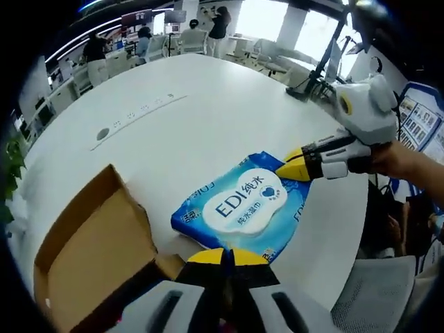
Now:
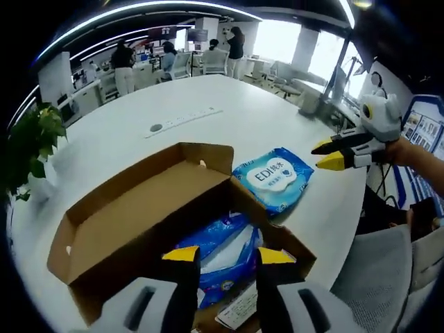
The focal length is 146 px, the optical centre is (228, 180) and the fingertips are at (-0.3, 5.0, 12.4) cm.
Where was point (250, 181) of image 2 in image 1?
[207, 220]
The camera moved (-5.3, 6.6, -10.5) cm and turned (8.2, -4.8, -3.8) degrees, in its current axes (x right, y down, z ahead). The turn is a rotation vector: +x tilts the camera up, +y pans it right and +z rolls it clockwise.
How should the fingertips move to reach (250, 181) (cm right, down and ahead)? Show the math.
Match in image 1: (207, 220)
Lens distortion: small
Without the rotation = (207, 220) rotated by (-8.2, 4.8, 3.8) degrees = (215, 242)
Shift in y = 242 - 181 = 61 px
Pixels from centre = 242 - 180 = 62 px
Depth = (focal length · move down - pixels from centre · move ahead) / shift = (146 · 6.6 - 62 · (-10.5)) / 61 = (963.6 - (-651)) / 61 = 1614.6 / 61 = 26.5 cm
Right of the camera = (x - centre x) · depth / focal length = (250 - 228) · 26.5 / 146 = 4.0 cm
Down from the camera = (y - centre y) · depth / focal length = (181 - 180) · 26.5 / 146 = 0.2 cm
From the fingertips = (right, down, depth) - fingertips = (4.0, 0.2, 26.5) - (-0.3, 5.0, 12.4) = (4.3, -4.8, 14.1) cm
Between the fingers? no
